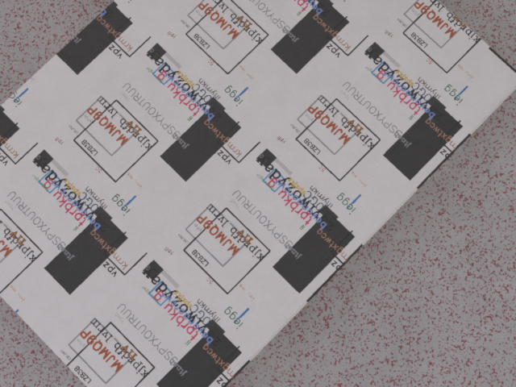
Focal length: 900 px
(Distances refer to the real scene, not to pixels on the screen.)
A straight line from the point at (215, 162) to the point at (352, 171) would be fifty-nine millimetres long.
The estimated distance from the point at (476, 205) to the point at (85, 117) is one hundred seventy-seven millimetres.
Seen from the camera, the point at (85, 117) lies at a depth of three hundred ninety-one millimetres.
The point at (215, 162) is at a depth of three hundred eighty-seven millimetres.
